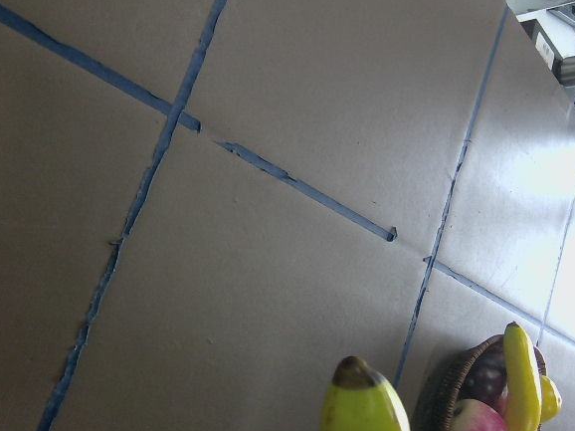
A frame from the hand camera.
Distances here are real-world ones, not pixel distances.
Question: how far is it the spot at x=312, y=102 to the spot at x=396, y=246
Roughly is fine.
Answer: Straight line: 21 centimetres.

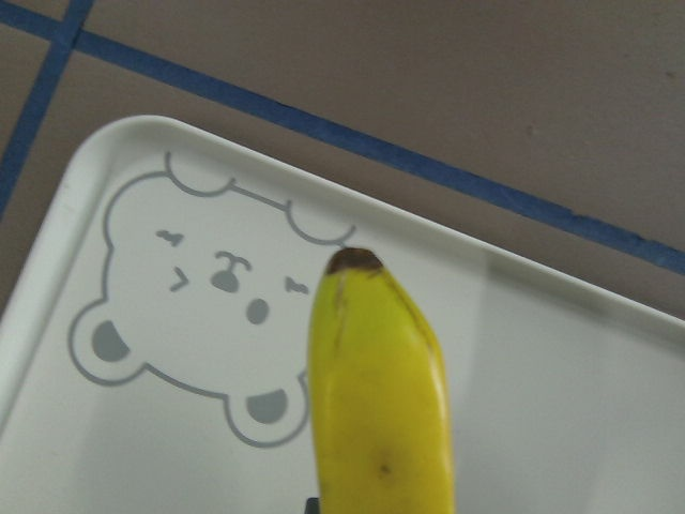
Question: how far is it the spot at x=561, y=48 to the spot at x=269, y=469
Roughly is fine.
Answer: Straight line: 22 centimetres.

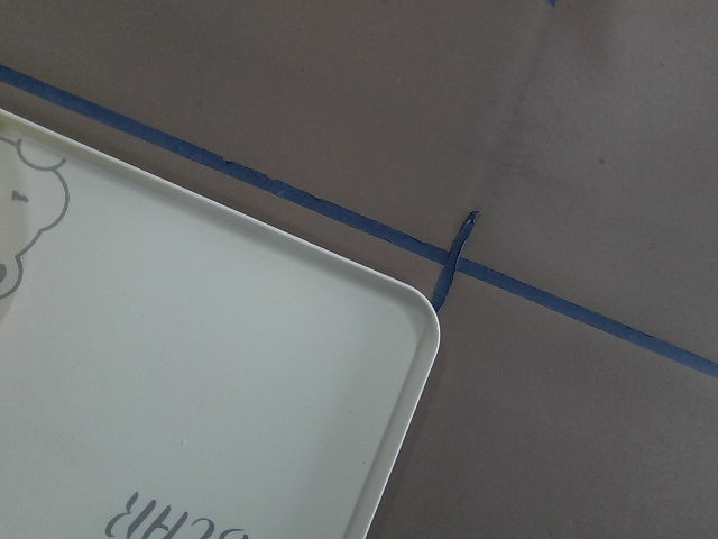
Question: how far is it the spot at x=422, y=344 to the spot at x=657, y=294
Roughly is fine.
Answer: Straight line: 18 centimetres.

